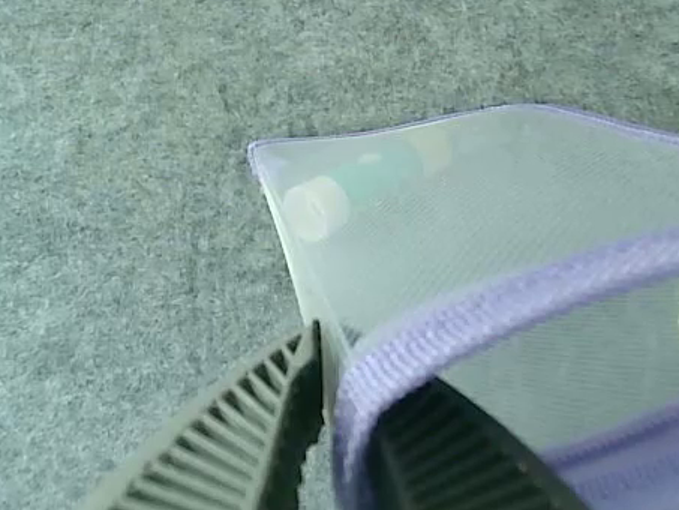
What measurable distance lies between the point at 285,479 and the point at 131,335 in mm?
205

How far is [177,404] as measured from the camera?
0.929ft

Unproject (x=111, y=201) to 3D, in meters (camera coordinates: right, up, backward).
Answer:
(-0.101, 0.024, -0.307)

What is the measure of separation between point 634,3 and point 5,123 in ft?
0.97

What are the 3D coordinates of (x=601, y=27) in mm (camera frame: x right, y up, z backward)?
(120, 104, -303)

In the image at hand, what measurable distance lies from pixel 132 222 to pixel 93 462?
101 mm

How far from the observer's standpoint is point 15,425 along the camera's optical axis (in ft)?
0.95

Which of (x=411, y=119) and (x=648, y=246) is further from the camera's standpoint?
(x=411, y=119)

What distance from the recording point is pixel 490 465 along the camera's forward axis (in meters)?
0.10

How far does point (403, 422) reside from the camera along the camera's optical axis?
0.11 m

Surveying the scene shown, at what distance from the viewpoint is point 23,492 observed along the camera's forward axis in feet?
0.93

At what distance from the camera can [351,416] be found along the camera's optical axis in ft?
0.37

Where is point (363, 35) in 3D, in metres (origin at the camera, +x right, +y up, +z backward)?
(0.011, 0.103, -0.314)

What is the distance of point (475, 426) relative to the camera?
4.27 inches

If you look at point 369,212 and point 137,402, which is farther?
point 137,402

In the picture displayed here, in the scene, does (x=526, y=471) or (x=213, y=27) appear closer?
(x=526, y=471)

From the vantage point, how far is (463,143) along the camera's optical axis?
0.859ft

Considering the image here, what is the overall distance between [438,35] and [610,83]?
0.08 metres

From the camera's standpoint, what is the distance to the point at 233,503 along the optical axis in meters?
0.09

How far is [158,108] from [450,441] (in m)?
0.25

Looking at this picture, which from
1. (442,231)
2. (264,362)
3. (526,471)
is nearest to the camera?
(526,471)

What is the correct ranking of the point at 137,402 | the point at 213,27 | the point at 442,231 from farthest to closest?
the point at 213,27 → the point at 137,402 → the point at 442,231

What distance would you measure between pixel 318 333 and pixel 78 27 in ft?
0.84
